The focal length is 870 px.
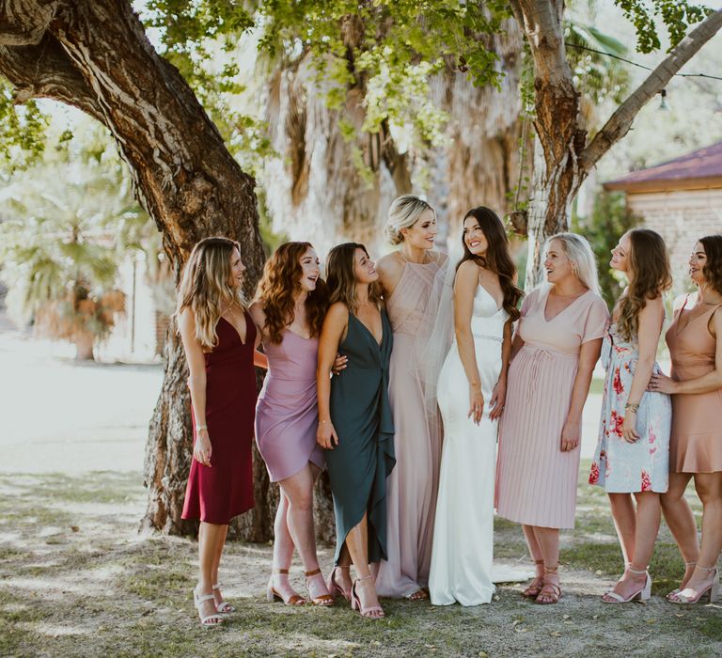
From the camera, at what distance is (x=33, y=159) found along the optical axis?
28.3 ft

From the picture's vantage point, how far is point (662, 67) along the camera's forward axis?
6.66 metres

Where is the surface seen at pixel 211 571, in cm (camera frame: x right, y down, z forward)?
(-82, 134, 481)

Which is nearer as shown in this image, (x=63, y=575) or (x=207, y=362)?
(x=207, y=362)

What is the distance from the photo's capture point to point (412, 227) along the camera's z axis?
527 centimetres

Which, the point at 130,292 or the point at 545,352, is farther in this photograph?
the point at 130,292

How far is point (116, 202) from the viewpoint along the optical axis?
25.7 meters

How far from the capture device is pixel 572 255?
514 centimetres

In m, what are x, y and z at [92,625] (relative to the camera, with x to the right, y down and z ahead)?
(-1.46, 1.62, 4.75)

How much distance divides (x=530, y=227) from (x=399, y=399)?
7.66ft

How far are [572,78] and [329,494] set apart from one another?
3629 mm

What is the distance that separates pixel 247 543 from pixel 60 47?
387 cm

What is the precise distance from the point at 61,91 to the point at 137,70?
65 centimetres

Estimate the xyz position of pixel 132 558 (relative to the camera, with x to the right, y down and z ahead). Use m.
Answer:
(-1.61, 1.61, 6.11)

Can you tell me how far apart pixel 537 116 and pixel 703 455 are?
9.58 ft

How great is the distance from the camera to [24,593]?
5332 millimetres

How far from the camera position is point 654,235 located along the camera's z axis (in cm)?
510

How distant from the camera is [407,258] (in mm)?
5387

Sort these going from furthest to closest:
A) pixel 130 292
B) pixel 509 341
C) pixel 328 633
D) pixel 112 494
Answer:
pixel 130 292
pixel 112 494
pixel 509 341
pixel 328 633

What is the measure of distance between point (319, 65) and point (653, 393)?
17.2 ft

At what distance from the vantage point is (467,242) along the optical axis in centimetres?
517

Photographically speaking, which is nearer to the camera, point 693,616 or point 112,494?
point 693,616

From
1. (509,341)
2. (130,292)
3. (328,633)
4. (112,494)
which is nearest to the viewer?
(328,633)
